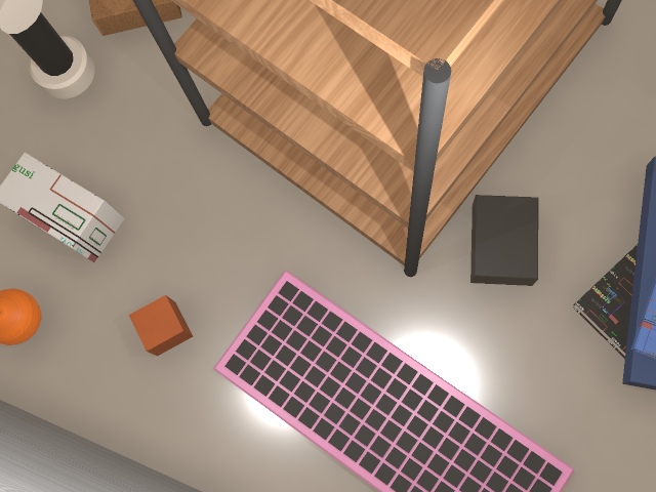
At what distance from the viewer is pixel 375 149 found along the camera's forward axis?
74.3cm

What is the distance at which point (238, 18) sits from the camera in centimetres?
61.2

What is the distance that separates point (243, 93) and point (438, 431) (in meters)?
0.386

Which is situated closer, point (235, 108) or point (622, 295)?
point (622, 295)

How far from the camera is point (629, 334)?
0.831 metres

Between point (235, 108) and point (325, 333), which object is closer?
point (325, 333)

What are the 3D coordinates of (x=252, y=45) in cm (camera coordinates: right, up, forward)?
(-5.6, 14.8, 60.6)

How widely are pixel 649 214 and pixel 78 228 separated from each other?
1.924 feet

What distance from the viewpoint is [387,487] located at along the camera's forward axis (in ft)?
2.698

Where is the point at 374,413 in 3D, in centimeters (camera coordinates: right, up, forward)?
(4.8, -17.1, 83.8)

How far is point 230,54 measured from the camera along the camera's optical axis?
2.546 feet

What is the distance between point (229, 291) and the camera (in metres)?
0.897

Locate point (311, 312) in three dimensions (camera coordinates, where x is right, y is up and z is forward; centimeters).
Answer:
(-1.8, -7.0, 86.8)

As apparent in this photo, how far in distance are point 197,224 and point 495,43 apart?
43.8 cm

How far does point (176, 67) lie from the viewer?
31.57 inches

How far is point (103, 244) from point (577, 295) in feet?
1.698

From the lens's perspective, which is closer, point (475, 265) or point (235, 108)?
point (475, 265)

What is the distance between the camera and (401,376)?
84.5 centimetres

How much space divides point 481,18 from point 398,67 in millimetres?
164

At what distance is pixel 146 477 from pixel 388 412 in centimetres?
24.7

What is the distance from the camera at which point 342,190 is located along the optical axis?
898 mm
